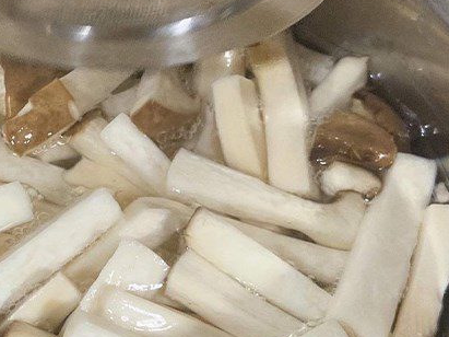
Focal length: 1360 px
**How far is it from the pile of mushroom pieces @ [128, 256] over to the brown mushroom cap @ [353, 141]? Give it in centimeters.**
roughly 7.4 cm

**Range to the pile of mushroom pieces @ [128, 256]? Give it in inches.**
roughly 12.9 in

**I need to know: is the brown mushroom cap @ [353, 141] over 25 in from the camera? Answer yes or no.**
no

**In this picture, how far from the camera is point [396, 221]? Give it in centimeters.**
roughly 34.0 cm

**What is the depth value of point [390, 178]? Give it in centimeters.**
roughly 34.9 cm

